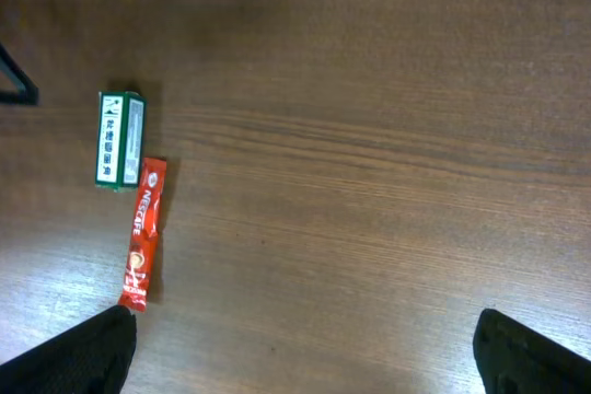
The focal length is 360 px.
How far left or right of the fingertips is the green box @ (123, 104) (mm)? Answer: left by 176
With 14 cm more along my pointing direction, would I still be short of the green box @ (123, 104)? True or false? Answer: true
